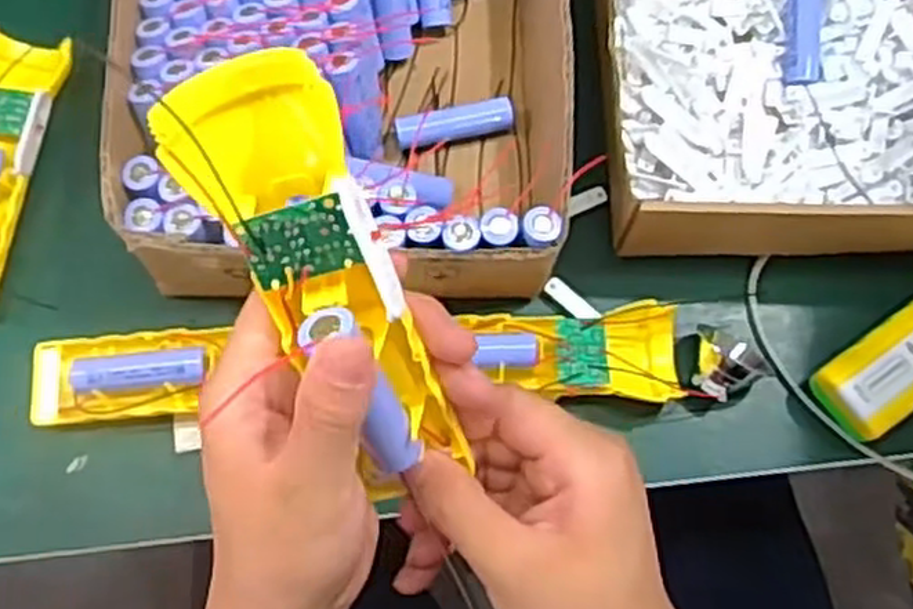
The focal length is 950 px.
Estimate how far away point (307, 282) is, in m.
0.283
